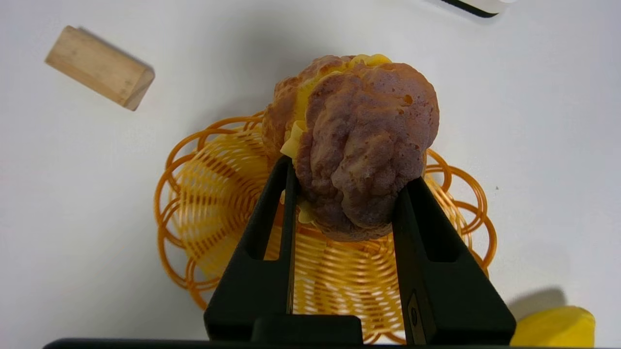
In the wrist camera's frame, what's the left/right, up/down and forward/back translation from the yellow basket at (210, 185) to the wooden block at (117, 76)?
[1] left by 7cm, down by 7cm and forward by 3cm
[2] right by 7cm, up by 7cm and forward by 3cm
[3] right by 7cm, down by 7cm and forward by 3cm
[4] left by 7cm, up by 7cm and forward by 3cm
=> 4
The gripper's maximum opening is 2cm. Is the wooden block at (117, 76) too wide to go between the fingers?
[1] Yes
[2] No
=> 1
